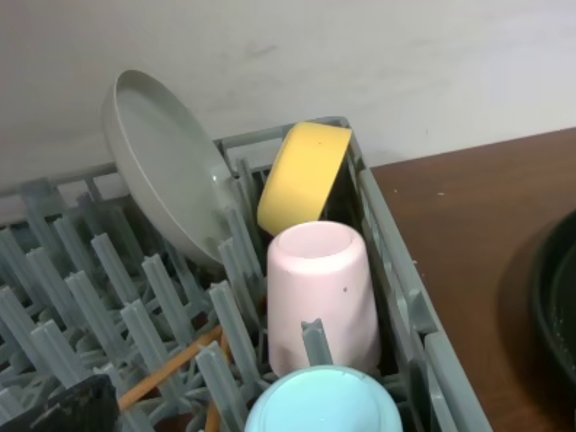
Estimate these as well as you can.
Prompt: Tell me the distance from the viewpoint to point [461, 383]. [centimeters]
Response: It's about 16.9cm away.

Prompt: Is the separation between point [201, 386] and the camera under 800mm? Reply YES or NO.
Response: YES.

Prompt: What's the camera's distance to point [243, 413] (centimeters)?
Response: It's about 25.5cm away.

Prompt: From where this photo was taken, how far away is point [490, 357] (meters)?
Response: Estimated at 0.298m.

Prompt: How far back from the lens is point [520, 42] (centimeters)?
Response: Roughly 54.0cm.

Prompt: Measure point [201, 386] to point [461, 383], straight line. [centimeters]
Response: 21.2cm or so.

